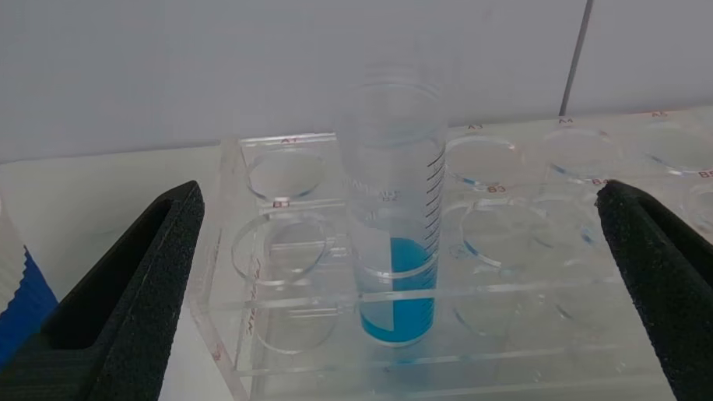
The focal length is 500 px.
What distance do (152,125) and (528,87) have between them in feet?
0.778

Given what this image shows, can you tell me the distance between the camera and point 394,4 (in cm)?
27.2

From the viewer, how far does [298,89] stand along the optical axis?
0.307 metres

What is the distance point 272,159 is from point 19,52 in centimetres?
19.0

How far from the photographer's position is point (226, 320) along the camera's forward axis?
23.5 cm

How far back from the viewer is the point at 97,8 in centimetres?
26.8

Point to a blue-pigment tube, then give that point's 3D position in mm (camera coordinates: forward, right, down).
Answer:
[398, 246], at (146, 12, 13)

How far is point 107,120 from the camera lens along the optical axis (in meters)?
0.316

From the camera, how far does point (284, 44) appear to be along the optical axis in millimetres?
286

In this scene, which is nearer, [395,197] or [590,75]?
[395,197]

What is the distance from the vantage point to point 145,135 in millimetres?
325

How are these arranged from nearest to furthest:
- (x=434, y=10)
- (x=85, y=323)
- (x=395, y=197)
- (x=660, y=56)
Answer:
1. (x=85, y=323)
2. (x=395, y=197)
3. (x=434, y=10)
4. (x=660, y=56)

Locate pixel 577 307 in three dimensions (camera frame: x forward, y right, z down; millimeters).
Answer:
(237, 105, 51)

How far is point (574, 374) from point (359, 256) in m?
0.131

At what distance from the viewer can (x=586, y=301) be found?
9.34 inches

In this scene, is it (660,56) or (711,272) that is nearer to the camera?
(711,272)

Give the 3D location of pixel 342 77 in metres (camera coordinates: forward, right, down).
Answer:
(0.302, -0.008, -0.073)

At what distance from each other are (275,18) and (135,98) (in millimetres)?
103
